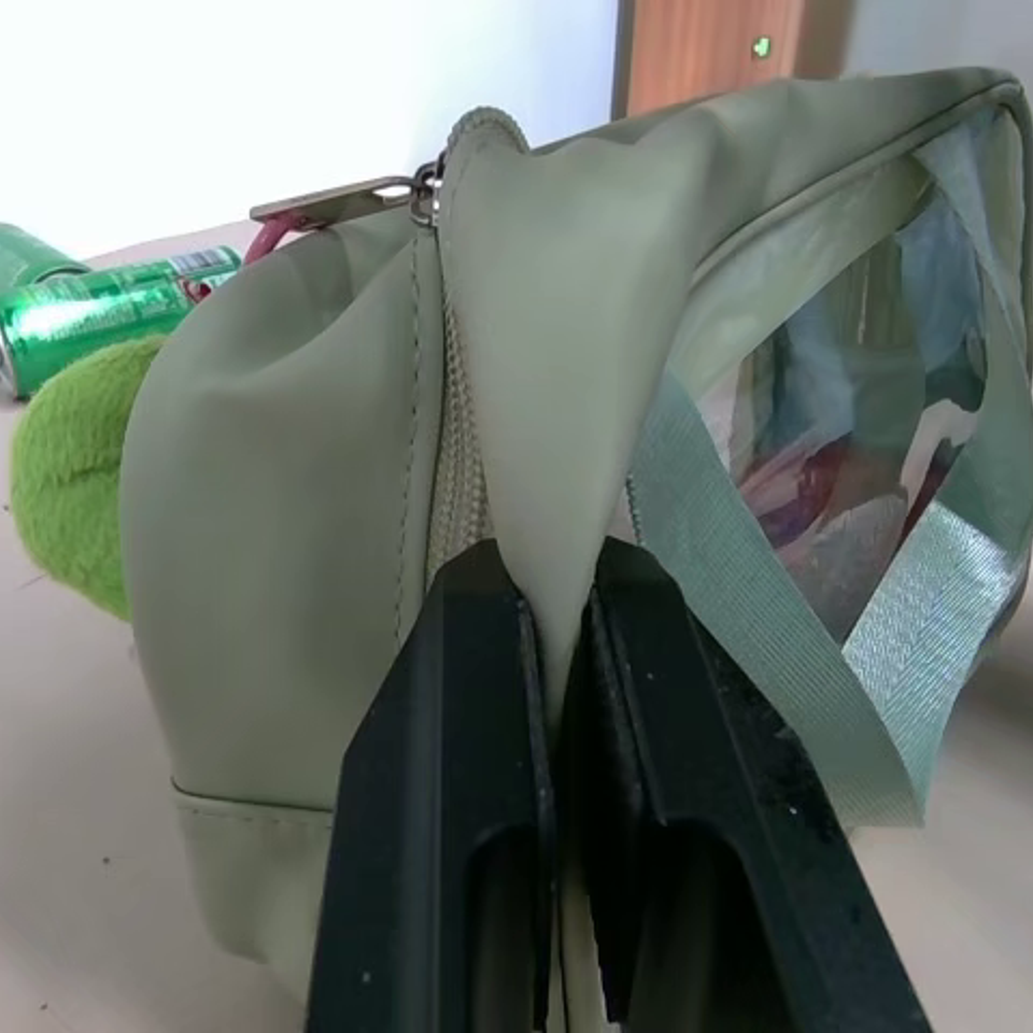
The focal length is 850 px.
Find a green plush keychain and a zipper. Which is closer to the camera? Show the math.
Green plush keychain: at (65, 446), depth ~ 12.7 cm
Zipper: at (457, 526), depth ~ 10.0 cm
Compare the depths: 10.0 < 12.7
Closer to the camera: zipper
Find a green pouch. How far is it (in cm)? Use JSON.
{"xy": [390, 371], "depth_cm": 10.1}
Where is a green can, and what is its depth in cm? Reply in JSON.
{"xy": [41, 328], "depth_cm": 41.6}
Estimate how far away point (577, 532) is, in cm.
7.7
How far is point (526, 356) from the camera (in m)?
0.086
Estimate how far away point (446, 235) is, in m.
0.099
